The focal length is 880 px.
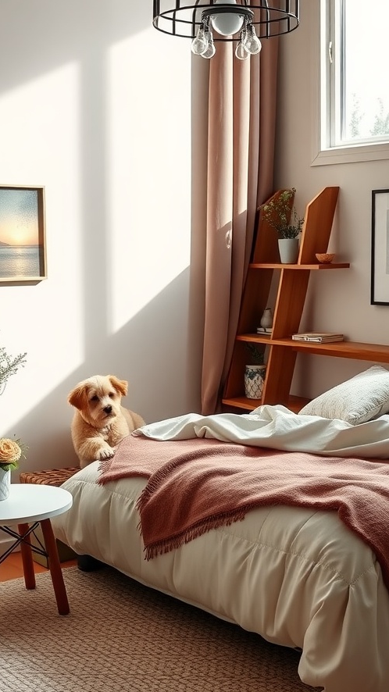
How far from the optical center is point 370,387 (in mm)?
3404

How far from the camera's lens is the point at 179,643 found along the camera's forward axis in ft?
9.22

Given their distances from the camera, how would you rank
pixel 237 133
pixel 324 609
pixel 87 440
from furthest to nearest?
pixel 237 133
pixel 87 440
pixel 324 609

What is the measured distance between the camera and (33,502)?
118 inches

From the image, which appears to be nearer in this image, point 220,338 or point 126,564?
point 126,564

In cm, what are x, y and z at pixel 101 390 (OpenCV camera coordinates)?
(-39, 18, 366)

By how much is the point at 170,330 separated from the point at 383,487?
6.66ft

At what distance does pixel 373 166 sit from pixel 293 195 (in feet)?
1.68

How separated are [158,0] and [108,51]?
175 cm

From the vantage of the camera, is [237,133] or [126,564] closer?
[126,564]

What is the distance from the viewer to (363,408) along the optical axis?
3.28 metres

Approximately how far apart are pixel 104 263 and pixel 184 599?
1.76m

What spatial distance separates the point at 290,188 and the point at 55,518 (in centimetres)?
212

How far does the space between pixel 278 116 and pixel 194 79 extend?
0.50 m

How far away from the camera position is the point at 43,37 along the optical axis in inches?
149

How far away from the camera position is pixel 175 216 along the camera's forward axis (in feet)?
14.3

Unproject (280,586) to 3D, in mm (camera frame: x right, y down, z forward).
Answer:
(238, 665, 2440)

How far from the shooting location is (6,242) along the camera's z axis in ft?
12.2

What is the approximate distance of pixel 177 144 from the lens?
4.32 metres

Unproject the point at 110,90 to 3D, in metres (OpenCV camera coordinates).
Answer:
(-0.39, -1.18, 4.04)

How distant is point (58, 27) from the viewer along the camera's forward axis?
12.5 ft

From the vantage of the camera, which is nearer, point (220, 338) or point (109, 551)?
point (109, 551)

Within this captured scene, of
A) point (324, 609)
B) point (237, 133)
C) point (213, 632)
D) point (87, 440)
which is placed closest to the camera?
point (324, 609)
